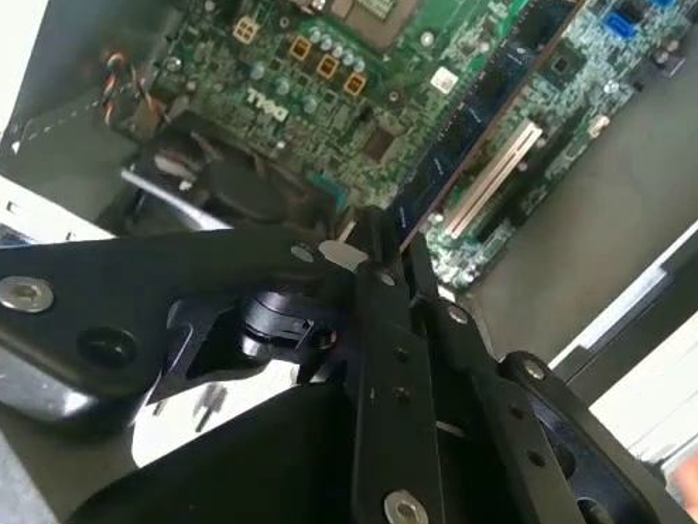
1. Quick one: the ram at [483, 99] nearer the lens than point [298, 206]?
yes
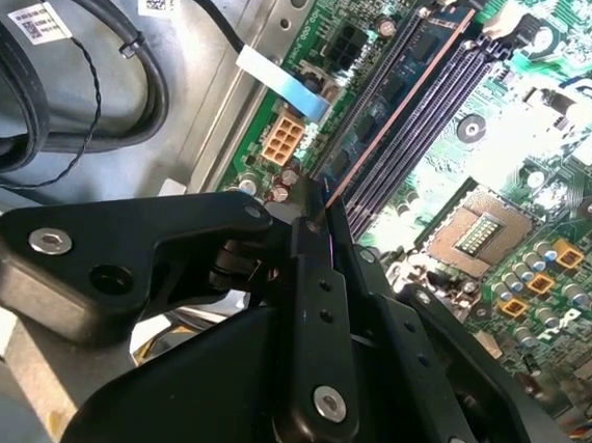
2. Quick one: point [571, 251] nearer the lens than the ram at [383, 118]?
no
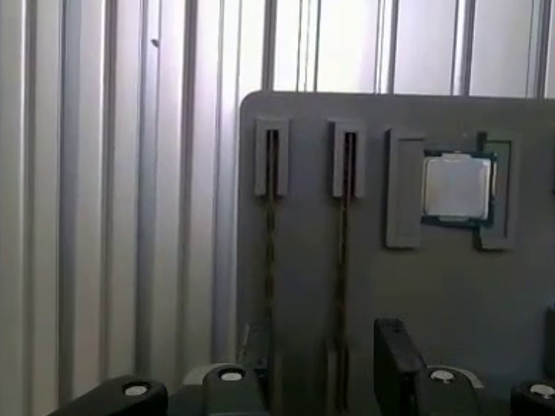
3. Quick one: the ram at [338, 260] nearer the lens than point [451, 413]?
no
